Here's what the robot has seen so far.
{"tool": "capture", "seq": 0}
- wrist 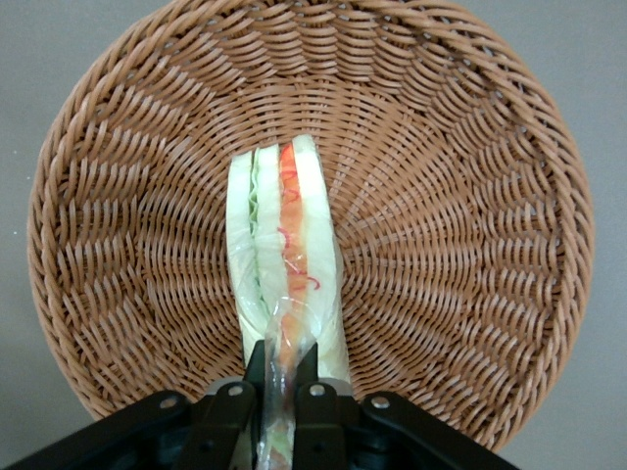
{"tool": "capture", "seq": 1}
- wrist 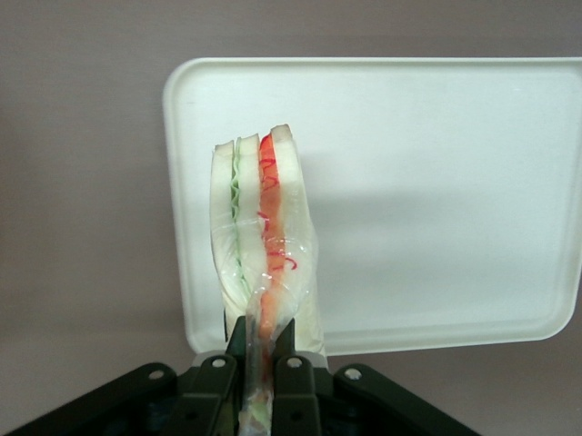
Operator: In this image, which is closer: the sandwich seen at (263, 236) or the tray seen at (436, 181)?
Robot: sandwich
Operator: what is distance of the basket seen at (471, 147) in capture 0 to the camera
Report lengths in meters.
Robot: 0.217
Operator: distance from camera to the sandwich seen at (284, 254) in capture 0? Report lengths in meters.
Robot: 0.161
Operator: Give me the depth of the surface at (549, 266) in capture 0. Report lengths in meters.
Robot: 0.201
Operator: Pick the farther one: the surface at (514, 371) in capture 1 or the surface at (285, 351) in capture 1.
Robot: surface at (514, 371) in capture 1
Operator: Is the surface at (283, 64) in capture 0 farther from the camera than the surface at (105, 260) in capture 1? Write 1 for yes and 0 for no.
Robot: 0
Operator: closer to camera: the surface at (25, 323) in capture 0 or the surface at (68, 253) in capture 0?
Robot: surface at (68, 253) in capture 0
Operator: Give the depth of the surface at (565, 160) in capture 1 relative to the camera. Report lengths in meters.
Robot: 0.323
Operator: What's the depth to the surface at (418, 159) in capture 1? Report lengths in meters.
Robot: 0.312
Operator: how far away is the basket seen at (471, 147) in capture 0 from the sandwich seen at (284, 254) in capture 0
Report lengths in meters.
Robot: 0.131
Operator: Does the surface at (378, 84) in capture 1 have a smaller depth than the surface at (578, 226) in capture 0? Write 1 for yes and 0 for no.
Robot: 0
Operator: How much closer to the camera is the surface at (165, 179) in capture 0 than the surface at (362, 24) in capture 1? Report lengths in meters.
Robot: 0.051
